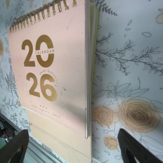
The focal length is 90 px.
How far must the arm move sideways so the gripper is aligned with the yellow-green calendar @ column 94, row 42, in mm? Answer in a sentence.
Measured left/right from the fingertips, the yellow-green calendar @ column 94, row 42 sits 27 millimeters to the right.
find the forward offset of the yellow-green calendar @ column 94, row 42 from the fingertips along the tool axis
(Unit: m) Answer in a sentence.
In the pointing direction, the distance still to close between the jaws and the yellow-green calendar @ column 94, row 42 is 0.061 meters.
